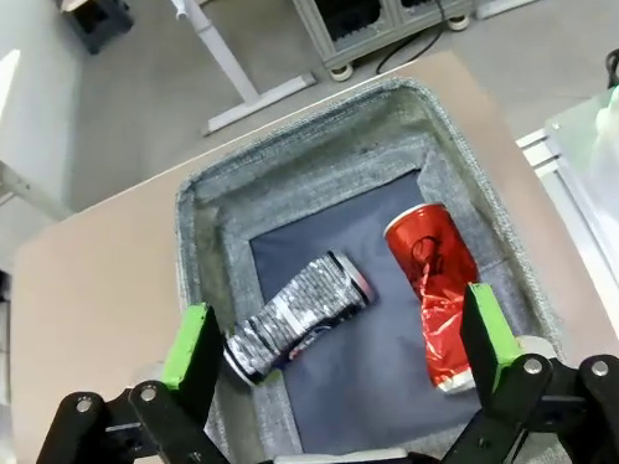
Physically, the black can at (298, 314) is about 12.2 centimeters in length.
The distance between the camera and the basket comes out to 37.1 centimeters.
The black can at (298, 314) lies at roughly 32.0 centimeters from the camera.
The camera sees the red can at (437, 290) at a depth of 26.7 centimeters.
